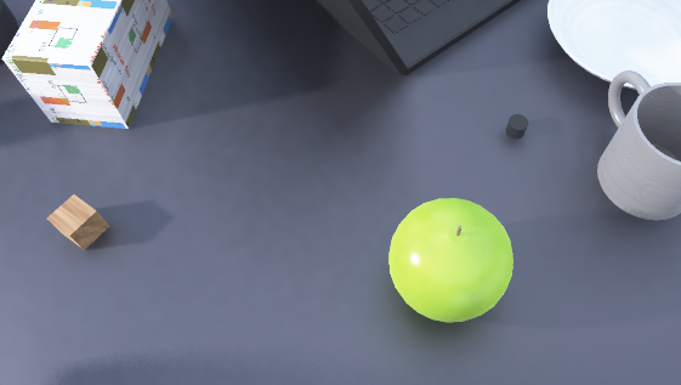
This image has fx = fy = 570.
What's the distance to the mug @ [675, 132] from the camera position? A rough figure will do.
=> 45 cm
Could you estimate how far the bowl @ [636, 24] is from the camera? A rough figure will do.
=> 54 cm
Give me the range from the camera to pixel [573, 228]. A rough figure will do.
=> 44 cm
Of the cube @ [78, 221] and pixel [189, 33], which has the smaller depth?
=> the cube @ [78, 221]
What's the depth of the cap @ [516, 126] in this frame? A rough figure will do.
=> 47 cm
Please estimate how far the cap @ [516, 126] lies from the cube @ [78, 221]. A rough figure will do.
=> 35 cm
Please tell me the depth of pixel [81, 26] as seen from the camera. A rough figure will do.
=> 46 cm
